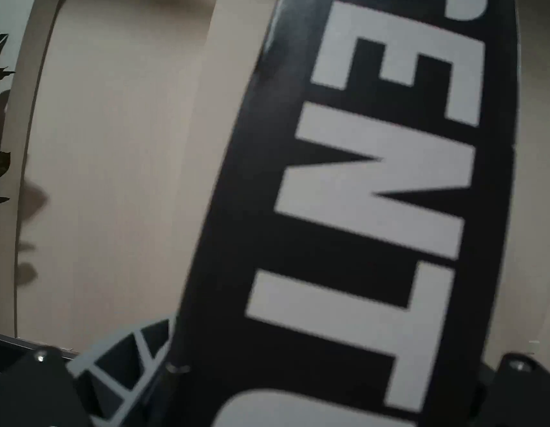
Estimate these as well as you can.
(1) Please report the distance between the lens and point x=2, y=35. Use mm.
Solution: 1090 mm
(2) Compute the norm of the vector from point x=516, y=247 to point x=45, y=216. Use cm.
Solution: 244.9 cm
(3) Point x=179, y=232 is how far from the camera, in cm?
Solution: 133.3 cm
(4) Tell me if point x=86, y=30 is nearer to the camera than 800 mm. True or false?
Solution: false
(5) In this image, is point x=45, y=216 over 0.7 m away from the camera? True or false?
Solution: true
